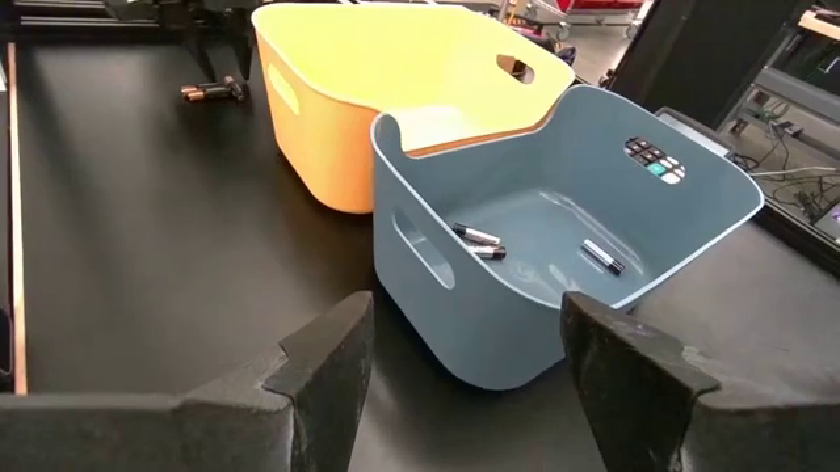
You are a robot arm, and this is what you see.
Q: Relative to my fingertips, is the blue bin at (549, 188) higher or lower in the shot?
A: In the shot, the blue bin at (549, 188) appears higher than the fingertips.
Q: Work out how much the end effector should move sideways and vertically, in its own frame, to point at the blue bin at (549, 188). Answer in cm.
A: Shift 12.1 cm to the right and 5.3 cm down.
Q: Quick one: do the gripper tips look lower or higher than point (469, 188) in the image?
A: In the image, the gripper tips appear lower than point (469, 188).
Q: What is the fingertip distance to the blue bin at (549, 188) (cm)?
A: Estimated at 36.9 cm.
